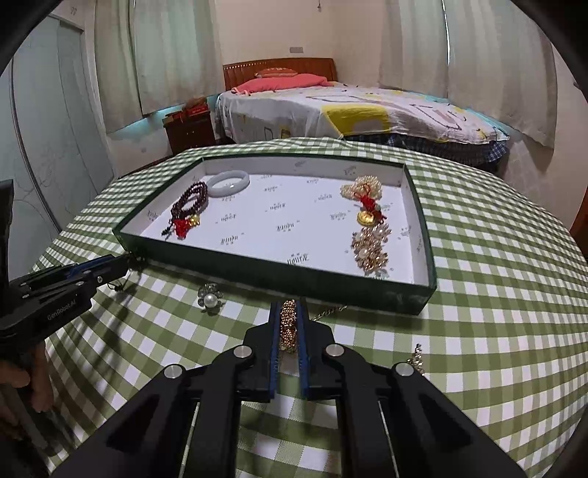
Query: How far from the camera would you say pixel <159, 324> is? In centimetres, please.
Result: Around 15.9 centimetres
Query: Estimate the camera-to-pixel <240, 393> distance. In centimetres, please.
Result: Around 6.1 centimetres
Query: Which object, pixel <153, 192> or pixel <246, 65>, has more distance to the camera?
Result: Pixel <246, 65>
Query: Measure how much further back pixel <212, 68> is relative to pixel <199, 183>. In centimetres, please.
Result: Around 130.2 centimetres
